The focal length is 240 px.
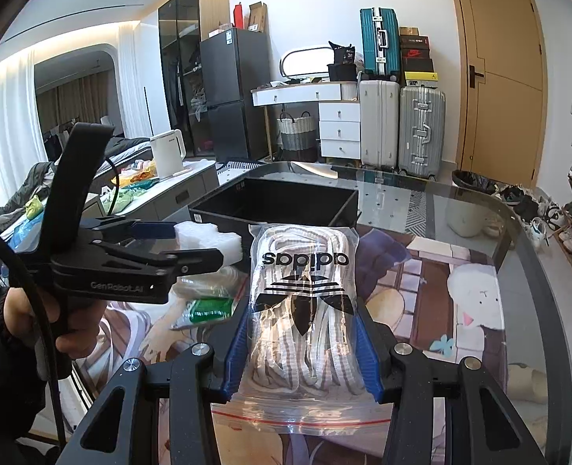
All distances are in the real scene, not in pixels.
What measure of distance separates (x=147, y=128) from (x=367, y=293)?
12.317 ft

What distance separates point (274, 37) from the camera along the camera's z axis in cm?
195.9

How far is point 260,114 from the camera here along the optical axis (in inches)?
88.33

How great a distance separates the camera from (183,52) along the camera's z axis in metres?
2.09

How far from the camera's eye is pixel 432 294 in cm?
22.4

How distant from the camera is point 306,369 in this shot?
0.09 metres

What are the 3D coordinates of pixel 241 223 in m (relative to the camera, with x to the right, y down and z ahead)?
(-0.046, -0.009, 0.247)

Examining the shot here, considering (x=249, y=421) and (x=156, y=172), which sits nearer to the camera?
(x=249, y=421)

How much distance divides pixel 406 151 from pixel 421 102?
16.13 inches

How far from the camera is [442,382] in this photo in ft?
0.18

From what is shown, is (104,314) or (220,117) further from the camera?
(220,117)

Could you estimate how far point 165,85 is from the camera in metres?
2.41

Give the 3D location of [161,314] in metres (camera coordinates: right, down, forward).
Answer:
(-0.144, 0.091, 0.240)

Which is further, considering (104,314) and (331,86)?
(331,86)

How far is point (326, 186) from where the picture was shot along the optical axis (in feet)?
1.01

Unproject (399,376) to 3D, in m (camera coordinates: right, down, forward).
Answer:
(0.036, 0.046, 0.061)

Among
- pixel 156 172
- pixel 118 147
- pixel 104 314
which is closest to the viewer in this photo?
pixel 104 314

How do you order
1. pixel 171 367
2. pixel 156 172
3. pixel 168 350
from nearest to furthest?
pixel 171 367, pixel 168 350, pixel 156 172

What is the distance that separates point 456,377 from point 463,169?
2493 millimetres

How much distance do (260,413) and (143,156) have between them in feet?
6.63

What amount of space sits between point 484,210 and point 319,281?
489 mm

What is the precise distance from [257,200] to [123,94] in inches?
148.81

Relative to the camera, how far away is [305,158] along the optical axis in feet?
7.05
